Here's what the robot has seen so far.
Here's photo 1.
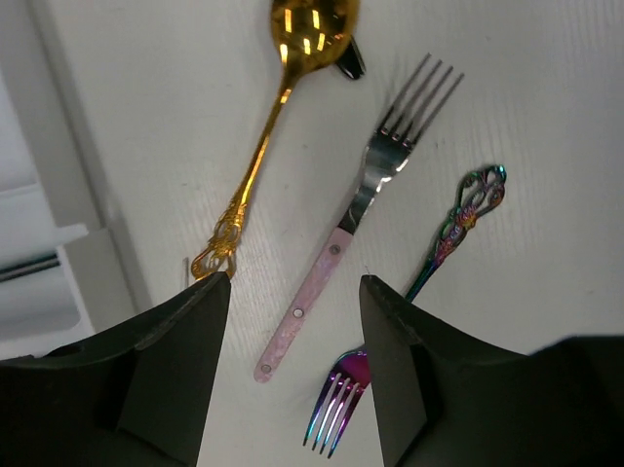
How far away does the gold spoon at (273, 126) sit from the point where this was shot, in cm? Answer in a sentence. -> The gold spoon at (273, 126) has a depth from the camera of 20.9cm.
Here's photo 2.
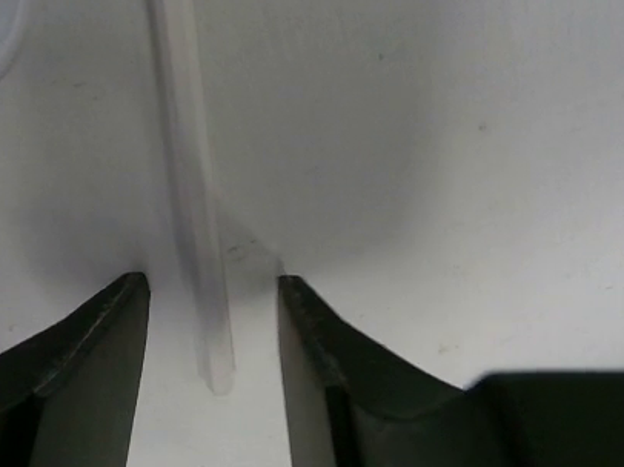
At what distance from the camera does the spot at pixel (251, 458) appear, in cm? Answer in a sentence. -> Looking through the camera, the spot at pixel (251, 458) is about 20.8cm away.
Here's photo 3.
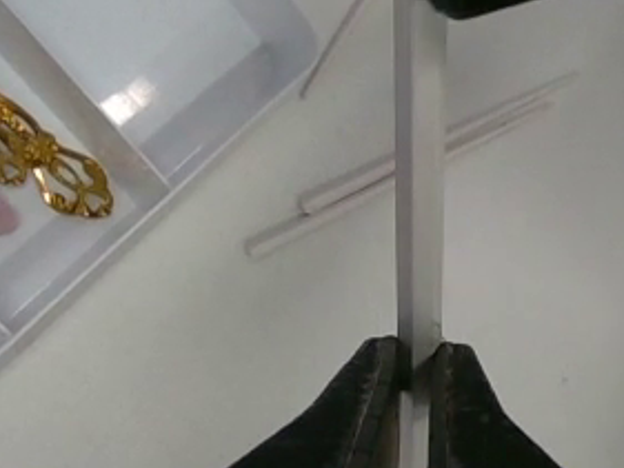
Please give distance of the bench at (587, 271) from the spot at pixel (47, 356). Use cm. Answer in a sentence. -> Measured in 3D, the distance from the bench at (587, 271) to the spot at pixel (47, 356) is 31.6cm.
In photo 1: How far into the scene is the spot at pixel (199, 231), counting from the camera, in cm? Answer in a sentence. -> From the lens, the spot at pixel (199, 231) is about 23.0cm away.
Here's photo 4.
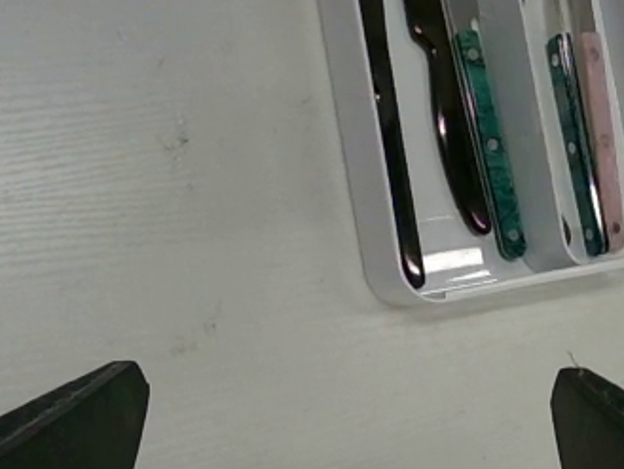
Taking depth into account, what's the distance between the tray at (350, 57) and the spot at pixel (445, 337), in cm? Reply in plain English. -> Straight-line distance, the tray at (350, 57) to the spot at pixel (445, 337): 13.8cm.
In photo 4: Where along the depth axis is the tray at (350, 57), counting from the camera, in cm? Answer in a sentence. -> The z-distance from the camera to the tray at (350, 57) is 34.7cm.
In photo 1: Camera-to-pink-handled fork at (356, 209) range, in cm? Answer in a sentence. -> The distance between the camera and the pink-handled fork at (356, 209) comes out to 21.8cm.
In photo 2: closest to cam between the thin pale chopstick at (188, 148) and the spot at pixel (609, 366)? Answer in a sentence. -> Checking the thin pale chopstick at (188, 148) against the spot at pixel (609, 366), the one with less depth is the thin pale chopstick at (188, 148).
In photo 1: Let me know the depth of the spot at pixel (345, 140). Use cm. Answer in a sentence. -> The distance between the lens and the spot at pixel (345, 140) is 21.2cm.
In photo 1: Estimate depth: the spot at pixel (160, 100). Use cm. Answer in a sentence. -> The depth of the spot at pixel (160, 100) is 21.3cm.
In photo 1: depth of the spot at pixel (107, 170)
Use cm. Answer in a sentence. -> From where the picture was taken, the spot at pixel (107, 170) is about 22.4cm away.
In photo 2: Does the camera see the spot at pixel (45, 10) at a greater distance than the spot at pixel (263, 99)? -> Nope
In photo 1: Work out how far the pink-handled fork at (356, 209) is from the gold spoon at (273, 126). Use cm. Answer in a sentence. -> Between the pink-handled fork at (356, 209) and the gold spoon at (273, 126), the distance is 6.5cm.
